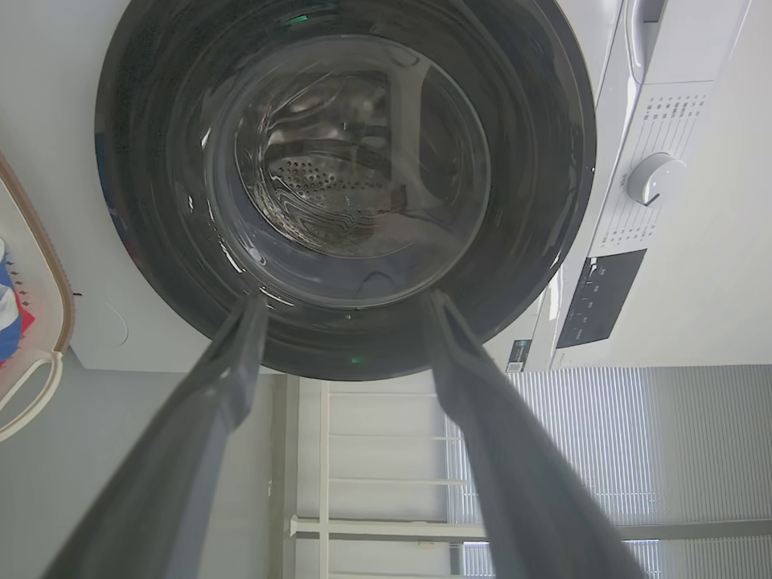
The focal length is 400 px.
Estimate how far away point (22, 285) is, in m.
0.45
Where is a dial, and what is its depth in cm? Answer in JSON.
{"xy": [653, 178], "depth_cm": 41.7}
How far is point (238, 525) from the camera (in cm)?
137.2
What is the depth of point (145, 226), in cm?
42.8
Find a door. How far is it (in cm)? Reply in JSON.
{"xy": [155, 202], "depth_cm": 41.7}
